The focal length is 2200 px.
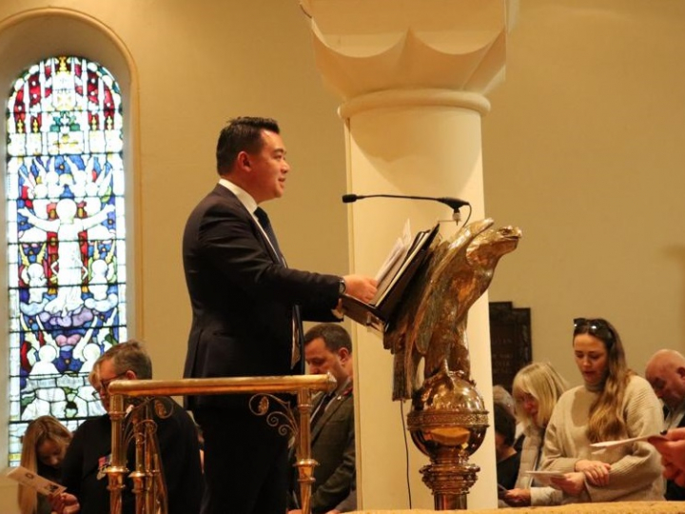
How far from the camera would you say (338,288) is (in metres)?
6.30

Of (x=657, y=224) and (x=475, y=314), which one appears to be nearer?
(x=475, y=314)

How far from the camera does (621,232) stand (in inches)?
613

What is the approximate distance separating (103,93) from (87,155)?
521 mm

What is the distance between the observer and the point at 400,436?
7290mm

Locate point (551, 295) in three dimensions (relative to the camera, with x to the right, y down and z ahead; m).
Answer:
(1.47, 0.27, 15.46)

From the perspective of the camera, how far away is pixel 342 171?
51.7ft

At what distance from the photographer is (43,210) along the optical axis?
16.8 metres

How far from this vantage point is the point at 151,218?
15.7 m

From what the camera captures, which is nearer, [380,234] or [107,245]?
[380,234]

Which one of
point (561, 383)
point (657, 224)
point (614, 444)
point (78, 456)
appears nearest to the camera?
point (614, 444)

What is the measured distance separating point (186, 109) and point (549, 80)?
2.63 meters

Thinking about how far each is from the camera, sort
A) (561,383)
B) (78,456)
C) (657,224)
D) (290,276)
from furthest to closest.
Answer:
1. (657,224)
2. (561,383)
3. (78,456)
4. (290,276)

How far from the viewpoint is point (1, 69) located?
16776mm

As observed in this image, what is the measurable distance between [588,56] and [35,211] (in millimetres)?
4356

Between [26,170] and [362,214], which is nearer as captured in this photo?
[362,214]

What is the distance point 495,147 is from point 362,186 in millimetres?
8388

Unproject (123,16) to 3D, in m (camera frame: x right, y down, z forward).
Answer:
(-1.62, -1.78, 16.30)

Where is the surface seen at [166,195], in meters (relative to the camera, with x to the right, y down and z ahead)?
(-1.25, -0.44, 15.73)

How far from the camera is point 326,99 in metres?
15.9

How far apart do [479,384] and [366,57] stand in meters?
1.17

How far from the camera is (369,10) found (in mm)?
7376

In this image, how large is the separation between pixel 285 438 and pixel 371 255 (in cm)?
113
